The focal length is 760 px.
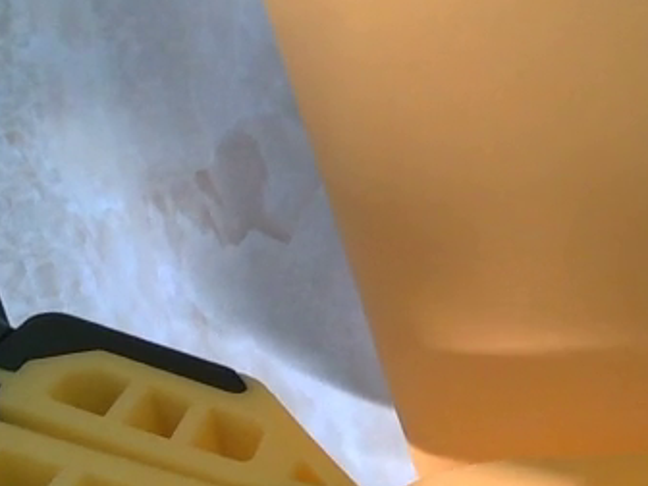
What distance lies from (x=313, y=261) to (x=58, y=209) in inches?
8.15

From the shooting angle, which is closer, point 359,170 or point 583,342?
point 583,342

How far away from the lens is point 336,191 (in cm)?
15.2

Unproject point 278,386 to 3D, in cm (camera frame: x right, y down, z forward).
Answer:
(-1.1, 3.7, 19.7)

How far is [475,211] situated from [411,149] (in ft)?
0.06

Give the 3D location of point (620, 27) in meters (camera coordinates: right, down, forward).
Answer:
(0.036, -0.026, 0.090)

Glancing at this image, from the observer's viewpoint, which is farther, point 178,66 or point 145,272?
point 145,272

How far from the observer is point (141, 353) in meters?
0.14

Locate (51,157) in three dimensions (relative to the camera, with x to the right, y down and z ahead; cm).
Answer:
(-11.0, -3.5, 32.8)

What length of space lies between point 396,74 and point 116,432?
7.2 cm

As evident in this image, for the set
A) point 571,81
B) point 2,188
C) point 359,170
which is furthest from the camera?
point 2,188

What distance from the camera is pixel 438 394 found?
0.14 metres

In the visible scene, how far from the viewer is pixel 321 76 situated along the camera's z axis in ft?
0.48

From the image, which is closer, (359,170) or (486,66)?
(486,66)

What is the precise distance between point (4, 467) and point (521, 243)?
8.0 cm

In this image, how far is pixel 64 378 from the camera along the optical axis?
12.6 cm

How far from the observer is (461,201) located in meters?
0.12

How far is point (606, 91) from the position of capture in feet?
0.30

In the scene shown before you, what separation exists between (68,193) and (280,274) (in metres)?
0.17

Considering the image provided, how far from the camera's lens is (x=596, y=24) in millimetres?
92

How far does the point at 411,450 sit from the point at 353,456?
0.03m

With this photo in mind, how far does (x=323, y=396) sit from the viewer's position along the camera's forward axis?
178 millimetres

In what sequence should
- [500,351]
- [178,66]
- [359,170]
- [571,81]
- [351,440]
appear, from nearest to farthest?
1. [571,81]
2. [500,351]
3. [359,170]
4. [351,440]
5. [178,66]
